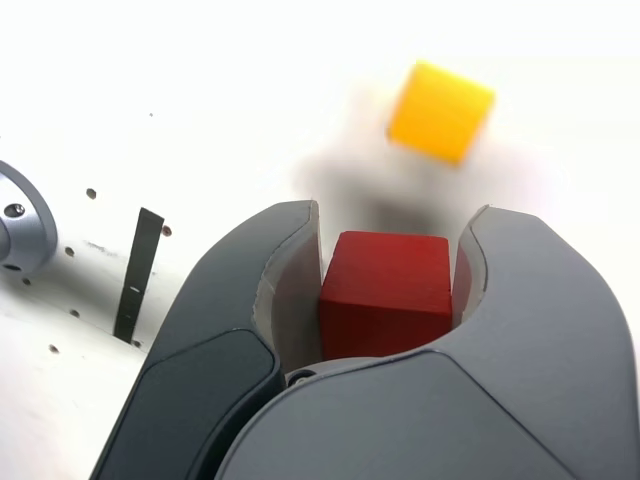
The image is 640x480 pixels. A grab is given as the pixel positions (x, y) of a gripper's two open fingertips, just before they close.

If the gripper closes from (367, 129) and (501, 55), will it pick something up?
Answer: Yes

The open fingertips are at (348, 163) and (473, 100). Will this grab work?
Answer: No

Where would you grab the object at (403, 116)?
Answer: [[381, 87], [489, 129]]

